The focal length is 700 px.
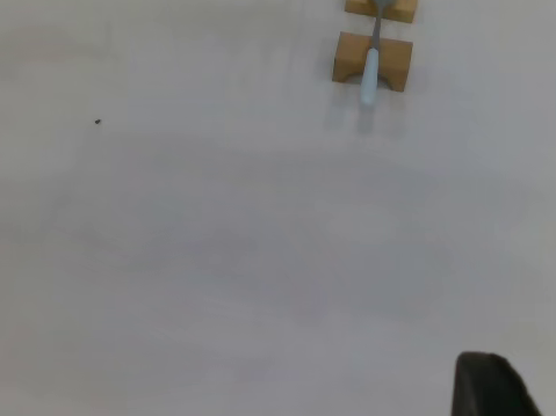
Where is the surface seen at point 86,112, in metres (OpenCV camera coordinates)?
(-0.155, -0.077, 0.573)

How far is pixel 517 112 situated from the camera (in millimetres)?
578

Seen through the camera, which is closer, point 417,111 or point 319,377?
point 319,377

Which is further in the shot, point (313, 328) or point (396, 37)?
point (396, 37)

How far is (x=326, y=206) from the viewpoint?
0.533m

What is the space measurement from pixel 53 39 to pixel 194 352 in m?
0.309

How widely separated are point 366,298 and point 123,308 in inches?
6.68

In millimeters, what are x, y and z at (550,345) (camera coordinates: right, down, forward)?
(184, 93, 482)

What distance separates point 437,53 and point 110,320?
1.145ft

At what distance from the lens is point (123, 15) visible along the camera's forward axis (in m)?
0.624

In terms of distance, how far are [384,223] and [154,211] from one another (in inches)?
6.78

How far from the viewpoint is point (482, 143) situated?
0.563m

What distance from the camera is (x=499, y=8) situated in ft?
2.080

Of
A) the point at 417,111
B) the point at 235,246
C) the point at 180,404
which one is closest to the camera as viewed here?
the point at 180,404

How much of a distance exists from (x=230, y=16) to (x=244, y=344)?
0.302 m

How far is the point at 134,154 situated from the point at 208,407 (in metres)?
0.207

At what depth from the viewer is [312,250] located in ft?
1.688

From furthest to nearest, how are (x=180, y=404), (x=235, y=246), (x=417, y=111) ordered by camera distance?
(x=417, y=111), (x=235, y=246), (x=180, y=404)

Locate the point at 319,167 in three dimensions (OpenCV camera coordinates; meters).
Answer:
(0.033, -0.032, 0.550)

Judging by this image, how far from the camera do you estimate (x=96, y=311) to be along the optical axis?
49.0 centimetres

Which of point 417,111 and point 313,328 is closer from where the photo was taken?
point 313,328

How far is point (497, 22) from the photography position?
2.054 feet

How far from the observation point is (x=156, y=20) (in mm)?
623
